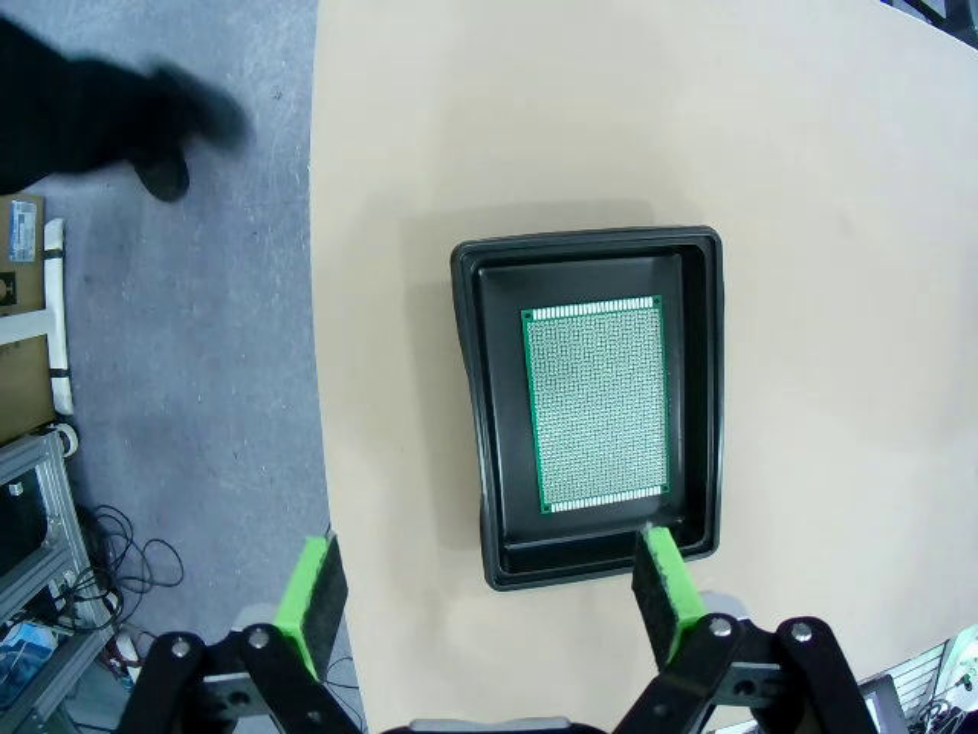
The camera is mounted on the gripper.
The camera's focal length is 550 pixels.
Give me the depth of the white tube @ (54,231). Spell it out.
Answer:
Thirty-nine inches
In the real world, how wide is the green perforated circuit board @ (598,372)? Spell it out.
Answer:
Three inches
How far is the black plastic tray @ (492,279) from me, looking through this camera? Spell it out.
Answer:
Eleven inches
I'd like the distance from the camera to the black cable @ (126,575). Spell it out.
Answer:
Forty-eight inches
